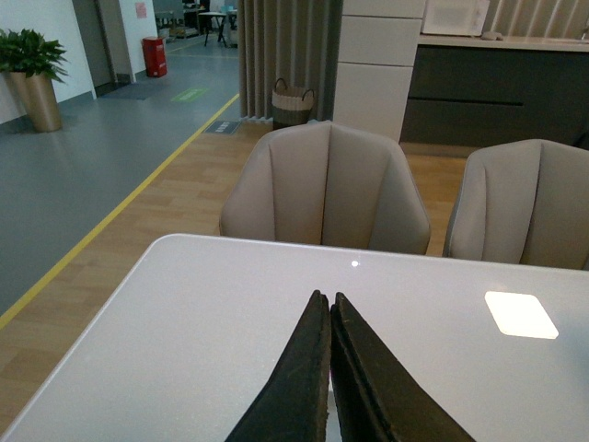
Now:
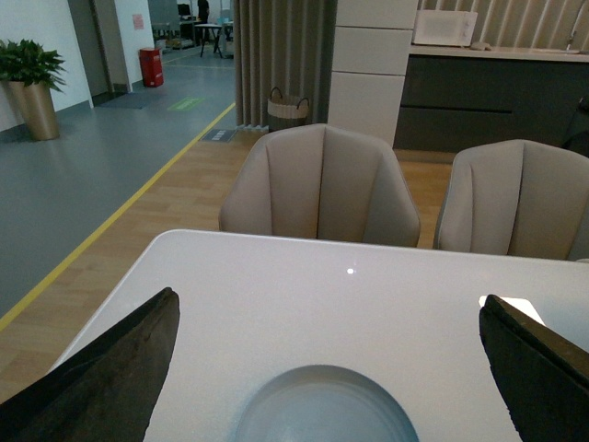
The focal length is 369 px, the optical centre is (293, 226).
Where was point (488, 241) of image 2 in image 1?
[500, 246]
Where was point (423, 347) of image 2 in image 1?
[434, 369]
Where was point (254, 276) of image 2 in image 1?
[255, 286]
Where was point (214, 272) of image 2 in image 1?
[213, 281]
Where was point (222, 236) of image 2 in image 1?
[221, 241]
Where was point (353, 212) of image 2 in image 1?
[360, 214]
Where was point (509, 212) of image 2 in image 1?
[523, 215]
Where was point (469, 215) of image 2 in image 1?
[482, 220]
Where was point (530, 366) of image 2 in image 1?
on the gripper
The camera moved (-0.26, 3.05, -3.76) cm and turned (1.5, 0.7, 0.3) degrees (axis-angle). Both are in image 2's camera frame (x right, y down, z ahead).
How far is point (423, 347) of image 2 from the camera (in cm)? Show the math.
In image 1: (434, 369)
Lens distortion: small
Corrected for the turn = (434, 369) rotated by (-1.5, -0.7, -0.3) degrees = (431, 379)
Parallax in y = 379 − 347 = 32 px
Pixels from centre = 379 − 226 = 153 px
Depth = (focal length × move down − pixels from centre × move ahead) ÷ parallax = (369 × 3.05 − 153 × (-3.76)) ÷ 32 = (1125.45 − (-575.28)) ÷ 32 = 1700.73 ÷ 32 = 53.1 cm
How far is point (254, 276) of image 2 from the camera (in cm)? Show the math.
In image 1: (255, 286)
Lens distortion: small
Corrected for the turn = (255, 286) rotated by (-1.5, -0.7, -0.3) degrees = (251, 296)
Parallax in y = 296 − 276 = 20 px
Pixels from centre = 296 − 226 = 70 px
Depth = (focal length × move down − pixels from centre × move ahead) ÷ parallax = (369 × 3.05 − 70 × (-3.76)) ÷ 20 = (1125.45 − (-263.2)) ÷ 20 = 1388.65 ÷ 20 = 69.4 cm
